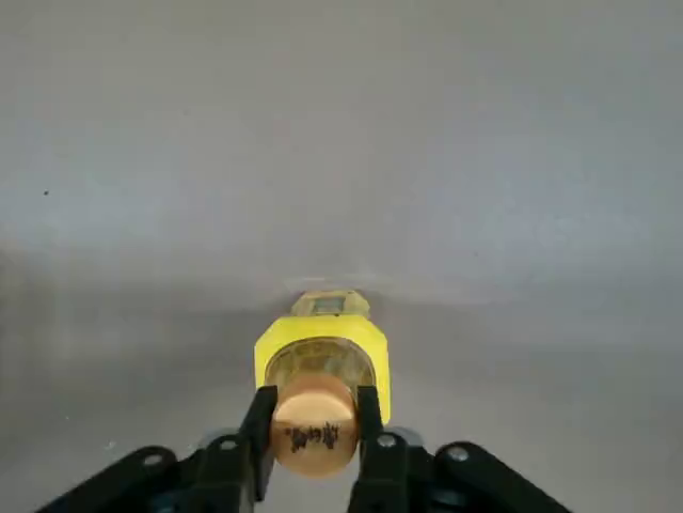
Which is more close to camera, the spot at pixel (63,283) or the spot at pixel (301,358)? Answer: spot at pixel (301,358)
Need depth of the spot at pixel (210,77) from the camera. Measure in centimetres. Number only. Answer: 35.7
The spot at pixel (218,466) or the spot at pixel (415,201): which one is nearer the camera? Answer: spot at pixel (218,466)
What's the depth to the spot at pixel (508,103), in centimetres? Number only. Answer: 35.1
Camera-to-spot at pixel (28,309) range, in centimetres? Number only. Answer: 35.8
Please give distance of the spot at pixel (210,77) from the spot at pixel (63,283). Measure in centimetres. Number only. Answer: 22.1
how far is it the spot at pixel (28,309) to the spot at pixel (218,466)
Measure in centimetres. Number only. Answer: 35.6
